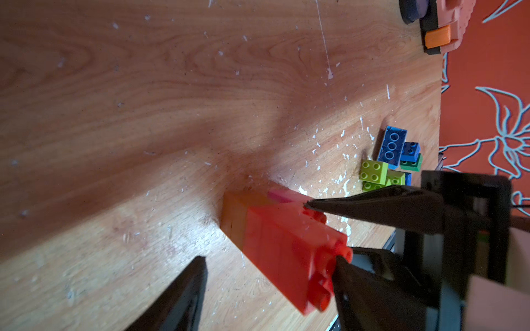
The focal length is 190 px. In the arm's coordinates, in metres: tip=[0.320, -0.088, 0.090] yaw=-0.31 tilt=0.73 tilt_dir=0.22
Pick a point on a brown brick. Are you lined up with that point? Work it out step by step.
Brown brick: pixel (236, 218)
Going straight down, the gripper lands at: (213, 216)
Gap right in the picture ≈ 0.010 m
Gap up in the picture ≈ 0.003 m
Picture right, in the arm's axes = (cos(yaw), sin(yaw)) = (cos(-0.31), sin(-0.31)) = (0.952, -0.305)
Picture up, in the arm's axes = (-sin(yaw), cos(yaw)) = (0.305, 0.952)
Move = gap right * picture right + gap up * picture up = 0.010 * (0.952, -0.305) + 0.003 * (0.305, 0.952) = (0.010, 0.000) m
Target = tip + move = (0.320, -0.088) + (0.010, 0.000) = (0.330, -0.088) m
Distance to move = sqrt(0.010^2 + 0.000^2) = 0.010 m
Lined up (within 0.02 m)? 0.010 < 0.02, so yes
